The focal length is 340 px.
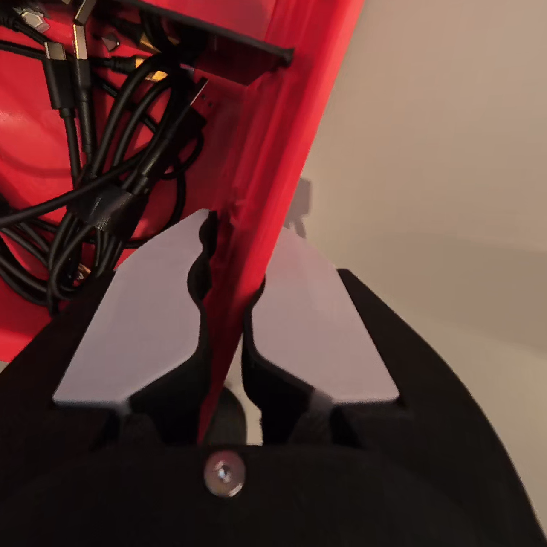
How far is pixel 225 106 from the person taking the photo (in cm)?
15.7

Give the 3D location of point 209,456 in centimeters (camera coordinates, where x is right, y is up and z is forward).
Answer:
(-1.0, -2.7, 5.5)

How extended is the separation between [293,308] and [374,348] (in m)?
0.020

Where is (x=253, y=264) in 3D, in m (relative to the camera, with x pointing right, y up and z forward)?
(-0.006, 0.003, 0.095)

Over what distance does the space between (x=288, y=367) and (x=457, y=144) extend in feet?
0.551

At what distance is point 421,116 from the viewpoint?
17.7 cm

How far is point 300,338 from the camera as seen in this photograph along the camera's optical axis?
0.261 feet

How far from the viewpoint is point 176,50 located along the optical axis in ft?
0.403

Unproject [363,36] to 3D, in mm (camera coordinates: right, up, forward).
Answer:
(43, 114, 159)

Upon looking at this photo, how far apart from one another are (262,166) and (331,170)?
92 millimetres

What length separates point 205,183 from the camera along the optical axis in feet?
0.560

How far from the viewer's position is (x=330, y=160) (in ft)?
0.591

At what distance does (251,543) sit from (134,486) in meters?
0.018

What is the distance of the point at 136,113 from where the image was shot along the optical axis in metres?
0.137

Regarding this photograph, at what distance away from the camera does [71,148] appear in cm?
14.8

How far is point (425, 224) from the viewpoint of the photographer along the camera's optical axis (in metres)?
0.200
